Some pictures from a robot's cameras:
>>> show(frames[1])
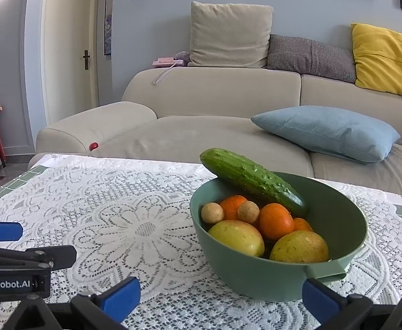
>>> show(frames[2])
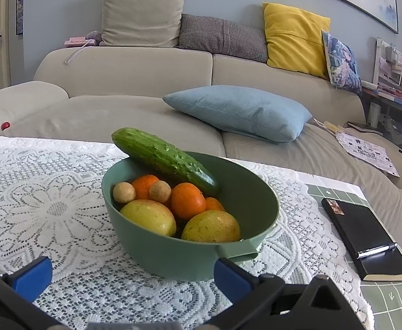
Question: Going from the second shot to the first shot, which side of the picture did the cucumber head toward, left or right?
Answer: right

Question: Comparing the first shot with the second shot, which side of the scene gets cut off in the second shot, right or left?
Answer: left

